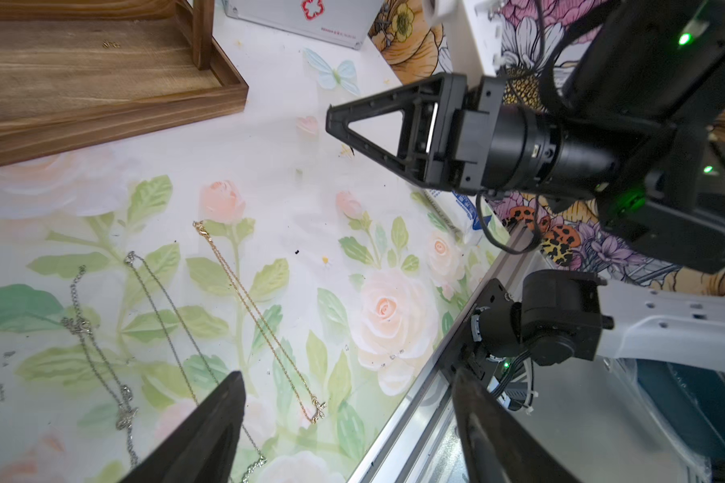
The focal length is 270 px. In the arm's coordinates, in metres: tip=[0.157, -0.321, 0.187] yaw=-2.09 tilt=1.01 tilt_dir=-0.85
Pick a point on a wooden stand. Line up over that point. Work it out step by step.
Wooden stand: at (106, 71)
Going straight down, the gripper lands at: (257, 382)
Gap right in the picture ≈ -0.194 m
Gap up in the picture ≈ 0.275 m
Picture right, in the arm's axes = (cos(yaw), sin(yaw)) = (cos(-2.09), sin(-2.09)) = (-0.496, -0.868)
Picture up, in the arm's axes = (-sin(yaw), cos(yaw)) = (0.868, -0.496)
Move = gap right × picture right + gap up × picture up = -0.194 × (-0.496, -0.868) + 0.275 × (0.868, -0.496) = (0.335, 0.032) m
Goal = tip + move = (0.157, -0.321) + (0.335, 0.032) = (0.492, -0.289) m
Length of the move = √(0.335² + 0.032²) = 0.337 m
Lined up before moving (within 0.02 m)? 0.337 ≥ 0.02, so no
